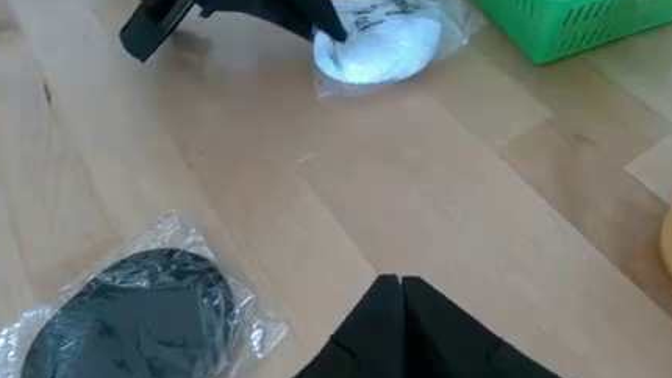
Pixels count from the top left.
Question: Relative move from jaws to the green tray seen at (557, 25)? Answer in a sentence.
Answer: You'd move 9.9 cm to the right, 5.6 cm up and 19.8 cm forward.

